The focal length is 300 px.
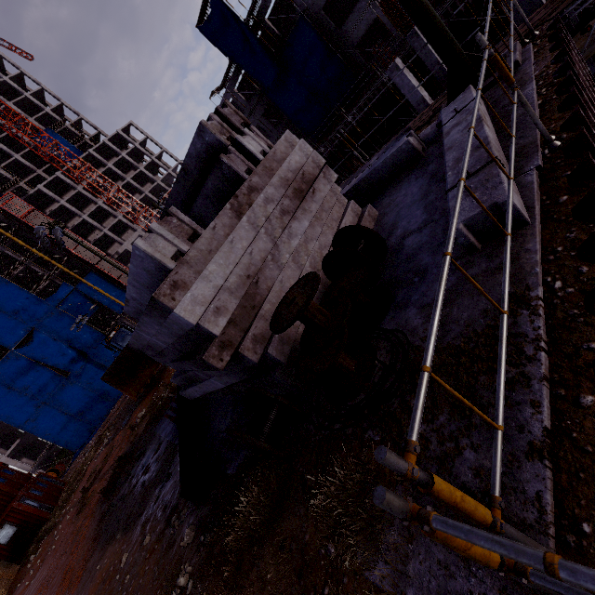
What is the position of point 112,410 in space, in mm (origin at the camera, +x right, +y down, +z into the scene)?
(-25084, 15354, 40438)

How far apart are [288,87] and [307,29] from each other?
5.09 m

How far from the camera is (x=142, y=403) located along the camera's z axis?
1688 cm

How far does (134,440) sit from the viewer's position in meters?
12.8

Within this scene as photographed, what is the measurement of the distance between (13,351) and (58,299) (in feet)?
30.1

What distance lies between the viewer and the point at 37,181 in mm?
57531

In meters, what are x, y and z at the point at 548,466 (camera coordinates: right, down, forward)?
(1.43, 0.96, 1.69)

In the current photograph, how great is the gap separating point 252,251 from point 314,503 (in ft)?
10.1

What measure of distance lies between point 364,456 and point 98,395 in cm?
5637

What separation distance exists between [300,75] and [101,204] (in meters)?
46.7

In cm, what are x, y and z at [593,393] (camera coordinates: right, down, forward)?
(177, 58, 178)

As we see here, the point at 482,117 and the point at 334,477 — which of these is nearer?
the point at 334,477

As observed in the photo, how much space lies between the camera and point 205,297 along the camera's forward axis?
3740 millimetres

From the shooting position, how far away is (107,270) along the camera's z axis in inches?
2024

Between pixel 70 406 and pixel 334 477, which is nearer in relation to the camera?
pixel 334 477

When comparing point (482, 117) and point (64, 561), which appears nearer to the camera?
point (482, 117)

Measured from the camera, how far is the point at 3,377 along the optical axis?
41.8 m

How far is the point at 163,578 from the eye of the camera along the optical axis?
14.0ft

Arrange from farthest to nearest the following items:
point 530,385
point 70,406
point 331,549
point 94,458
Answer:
point 70,406
point 94,458
point 331,549
point 530,385

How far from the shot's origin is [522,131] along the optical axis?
3.86 meters

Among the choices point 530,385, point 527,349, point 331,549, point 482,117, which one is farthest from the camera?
point 482,117

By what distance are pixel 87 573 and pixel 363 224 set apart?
10110 millimetres

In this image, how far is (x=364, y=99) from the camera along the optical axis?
1000 inches
